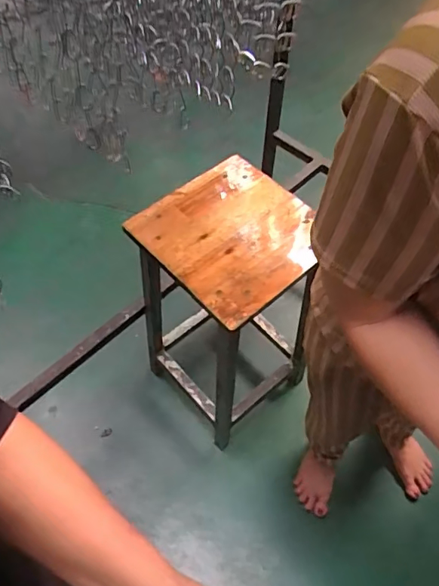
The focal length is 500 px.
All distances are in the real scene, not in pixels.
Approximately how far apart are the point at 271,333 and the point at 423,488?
532mm

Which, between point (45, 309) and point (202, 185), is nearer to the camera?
point (202, 185)

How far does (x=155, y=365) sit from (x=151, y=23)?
84.9cm

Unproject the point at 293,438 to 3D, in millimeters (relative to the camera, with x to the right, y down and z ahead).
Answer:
(186, 367, 1269)

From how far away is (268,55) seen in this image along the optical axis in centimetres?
81.2

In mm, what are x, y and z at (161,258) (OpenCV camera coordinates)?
(-101, -60, 876)

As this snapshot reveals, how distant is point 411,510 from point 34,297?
1.31 meters

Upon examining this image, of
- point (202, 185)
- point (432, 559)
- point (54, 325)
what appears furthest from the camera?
point (54, 325)

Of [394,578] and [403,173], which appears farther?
[394,578]

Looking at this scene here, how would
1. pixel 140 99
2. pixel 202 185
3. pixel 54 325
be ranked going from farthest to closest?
1. pixel 54 325
2. pixel 202 185
3. pixel 140 99

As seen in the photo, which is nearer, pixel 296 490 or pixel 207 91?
pixel 207 91

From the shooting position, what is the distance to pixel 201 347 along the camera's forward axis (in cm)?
136.5

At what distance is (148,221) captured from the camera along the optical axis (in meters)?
0.92

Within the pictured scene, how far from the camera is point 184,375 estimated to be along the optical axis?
1.27m

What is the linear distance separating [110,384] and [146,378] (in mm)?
99

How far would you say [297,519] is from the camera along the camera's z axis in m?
1.23

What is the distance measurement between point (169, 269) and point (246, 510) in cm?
68.3

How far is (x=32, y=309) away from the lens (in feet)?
5.59

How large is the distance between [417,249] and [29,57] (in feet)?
1.71

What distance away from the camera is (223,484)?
1.23m

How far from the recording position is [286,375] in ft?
4.18

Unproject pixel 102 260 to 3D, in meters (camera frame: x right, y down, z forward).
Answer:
(-0.394, -0.108, 1.689)

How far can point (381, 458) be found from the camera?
1.28m
